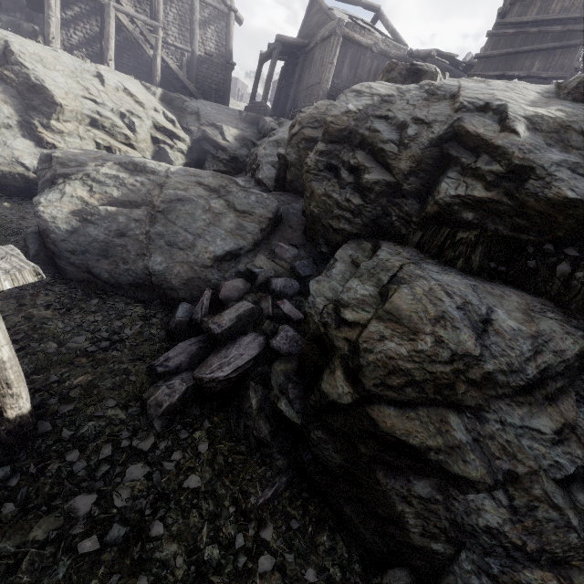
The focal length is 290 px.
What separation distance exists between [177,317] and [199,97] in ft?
60.9

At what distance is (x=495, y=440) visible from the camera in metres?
3.26

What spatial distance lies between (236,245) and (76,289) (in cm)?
383

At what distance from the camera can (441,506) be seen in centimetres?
317

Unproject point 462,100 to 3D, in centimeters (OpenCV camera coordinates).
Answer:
(303, -341, 521)

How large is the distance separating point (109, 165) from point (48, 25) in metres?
13.1

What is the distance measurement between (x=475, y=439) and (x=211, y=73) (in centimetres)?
2529

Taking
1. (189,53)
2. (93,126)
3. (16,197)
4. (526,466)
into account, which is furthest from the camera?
(189,53)

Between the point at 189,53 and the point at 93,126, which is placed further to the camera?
the point at 189,53

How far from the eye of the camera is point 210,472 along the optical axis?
398 centimetres

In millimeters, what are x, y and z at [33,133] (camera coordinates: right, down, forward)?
(-9558, -5850, 10789)

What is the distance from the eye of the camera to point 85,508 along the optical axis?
3.31 metres

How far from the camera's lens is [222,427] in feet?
15.0

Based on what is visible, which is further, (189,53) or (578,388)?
(189,53)

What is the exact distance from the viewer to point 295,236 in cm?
809

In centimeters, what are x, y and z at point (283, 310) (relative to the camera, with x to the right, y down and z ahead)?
(-17, 38, 589)

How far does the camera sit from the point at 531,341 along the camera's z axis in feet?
11.8

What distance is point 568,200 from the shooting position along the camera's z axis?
3.94 m

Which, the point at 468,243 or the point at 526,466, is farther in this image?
the point at 468,243

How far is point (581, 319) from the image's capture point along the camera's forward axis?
158 inches

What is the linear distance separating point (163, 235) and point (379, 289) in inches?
220

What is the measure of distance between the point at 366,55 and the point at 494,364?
20.9 metres

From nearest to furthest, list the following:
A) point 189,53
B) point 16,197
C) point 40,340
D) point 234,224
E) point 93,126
point 40,340
point 234,224
point 16,197
point 93,126
point 189,53
